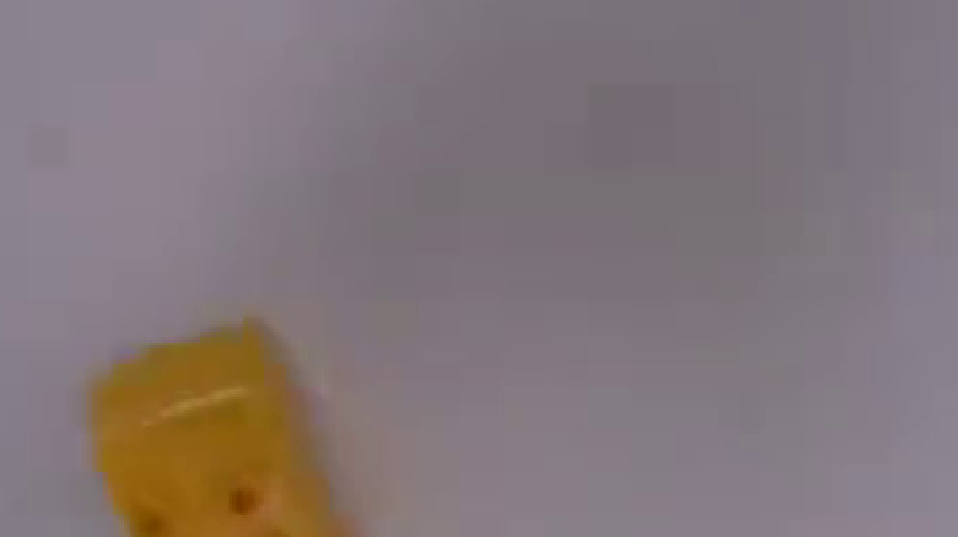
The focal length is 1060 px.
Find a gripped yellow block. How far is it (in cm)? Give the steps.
Position in the image: (209, 470)
Opposite edges: (131, 529), (315, 467)
Size in pixels = √((315 - 131)² + (529 - 467)²) = 194 px
Real size ≈ 3.2 cm
Depth = focal length × real size / size in pixels = 1060 × 3.2 / 194 = 17.5 cm
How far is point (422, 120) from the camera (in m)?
0.17
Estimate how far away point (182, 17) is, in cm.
17.0
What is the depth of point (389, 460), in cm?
18.9
